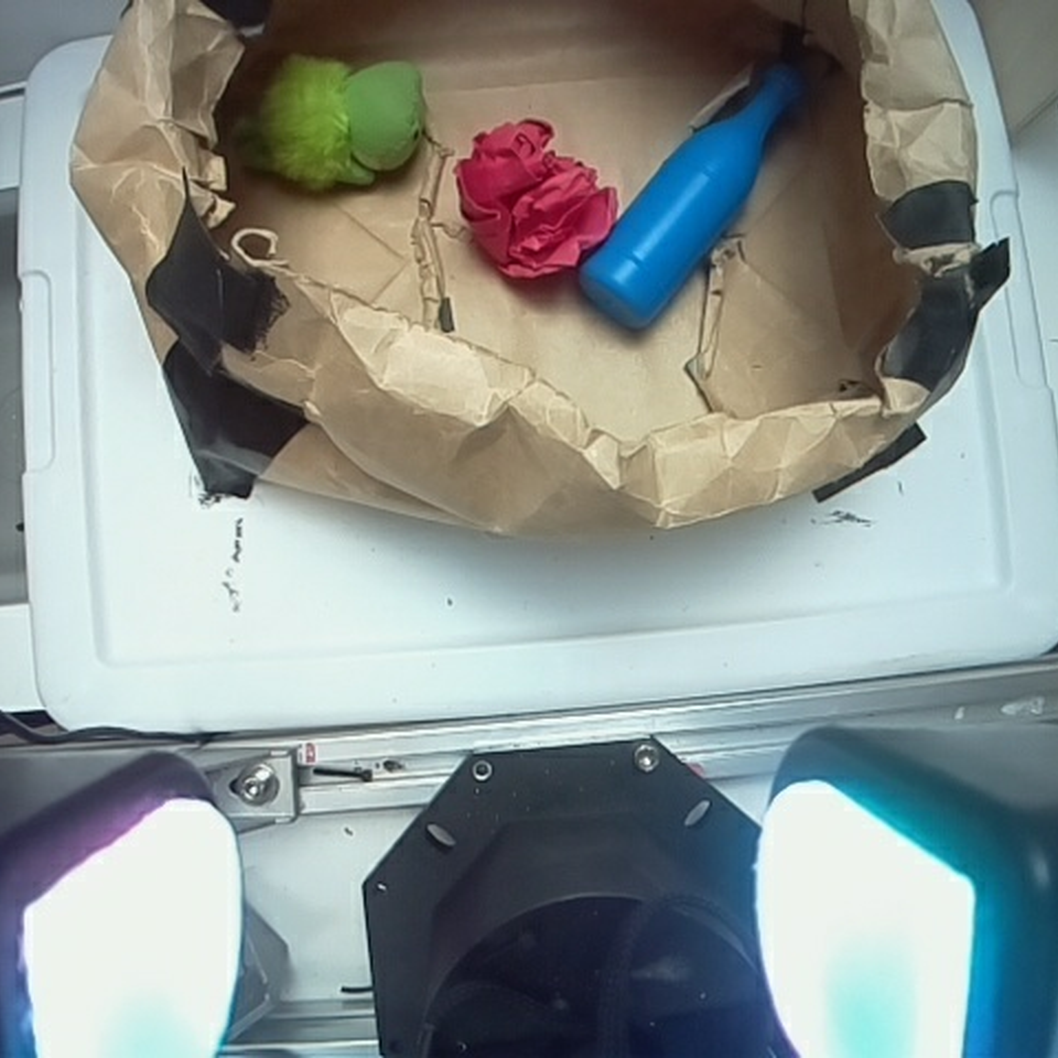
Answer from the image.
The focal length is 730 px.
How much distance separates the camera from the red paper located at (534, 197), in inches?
10.0 inches.
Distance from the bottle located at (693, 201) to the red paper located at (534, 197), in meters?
Approximately 0.059 meters.
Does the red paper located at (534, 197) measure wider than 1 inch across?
Yes
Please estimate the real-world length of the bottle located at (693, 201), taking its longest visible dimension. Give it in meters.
0.117 meters end to end.
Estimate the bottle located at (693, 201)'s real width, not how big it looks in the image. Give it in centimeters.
Maybe 3.4 centimeters.
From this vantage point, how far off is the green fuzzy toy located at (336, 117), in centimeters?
25.9 centimeters.
